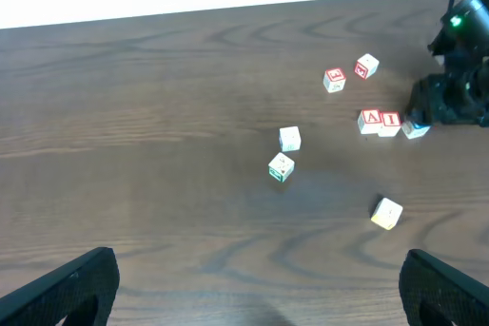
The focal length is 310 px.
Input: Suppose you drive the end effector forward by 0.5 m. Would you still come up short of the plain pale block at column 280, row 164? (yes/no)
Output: no
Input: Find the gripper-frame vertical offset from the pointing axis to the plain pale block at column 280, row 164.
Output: 0.154 m down
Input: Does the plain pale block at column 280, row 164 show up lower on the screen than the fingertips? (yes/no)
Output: no
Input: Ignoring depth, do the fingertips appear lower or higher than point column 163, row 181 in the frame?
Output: lower
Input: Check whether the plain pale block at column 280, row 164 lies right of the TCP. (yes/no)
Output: yes
